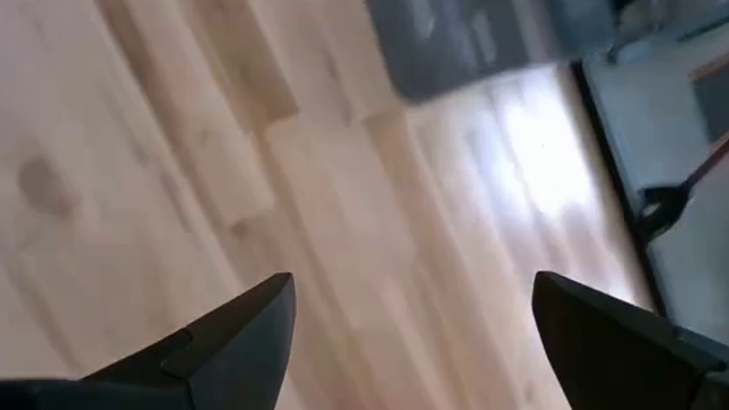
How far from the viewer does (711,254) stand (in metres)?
2.408

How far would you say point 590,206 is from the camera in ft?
1.493

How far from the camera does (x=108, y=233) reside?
236 mm

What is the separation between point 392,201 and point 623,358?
262 mm

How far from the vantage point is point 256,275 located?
10.73 inches

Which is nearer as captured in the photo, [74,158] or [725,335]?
[74,158]

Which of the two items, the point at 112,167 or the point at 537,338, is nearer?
the point at 112,167

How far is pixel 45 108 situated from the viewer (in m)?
0.229

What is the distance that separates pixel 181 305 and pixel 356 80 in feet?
0.649

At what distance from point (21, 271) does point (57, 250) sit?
17 mm

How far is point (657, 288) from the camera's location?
19.09 inches

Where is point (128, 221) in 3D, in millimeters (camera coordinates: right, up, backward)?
(-132, -9, -242)

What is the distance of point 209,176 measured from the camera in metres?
0.266

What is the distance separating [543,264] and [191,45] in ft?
1.149

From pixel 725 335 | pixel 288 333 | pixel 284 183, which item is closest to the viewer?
pixel 288 333

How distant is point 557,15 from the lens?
39.7 centimetres

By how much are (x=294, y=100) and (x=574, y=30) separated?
27.1 centimetres

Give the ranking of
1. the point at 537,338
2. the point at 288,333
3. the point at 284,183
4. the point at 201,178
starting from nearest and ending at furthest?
the point at 288,333, the point at 201,178, the point at 284,183, the point at 537,338

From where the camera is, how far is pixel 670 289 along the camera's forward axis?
0.495m

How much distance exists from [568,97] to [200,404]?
48.5 centimetres

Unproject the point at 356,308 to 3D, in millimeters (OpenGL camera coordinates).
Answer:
(-5, -74, -304)

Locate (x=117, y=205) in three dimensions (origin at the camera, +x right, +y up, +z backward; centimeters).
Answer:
(-13.6, 0.0, -24.0)

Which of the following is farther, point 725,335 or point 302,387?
point 725,335
